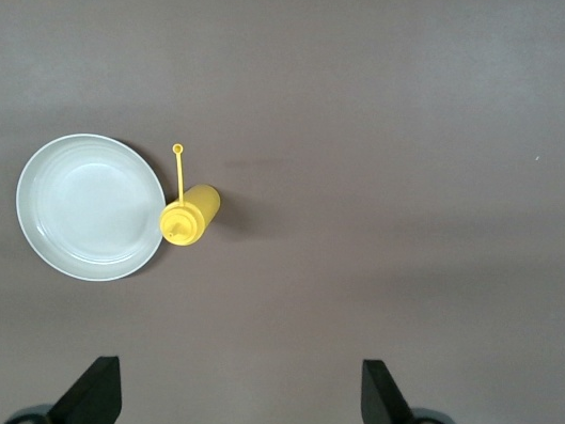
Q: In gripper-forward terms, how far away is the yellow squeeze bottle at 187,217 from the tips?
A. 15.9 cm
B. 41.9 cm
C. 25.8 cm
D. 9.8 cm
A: C.
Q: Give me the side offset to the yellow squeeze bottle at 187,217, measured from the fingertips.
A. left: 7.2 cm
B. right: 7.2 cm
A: A.
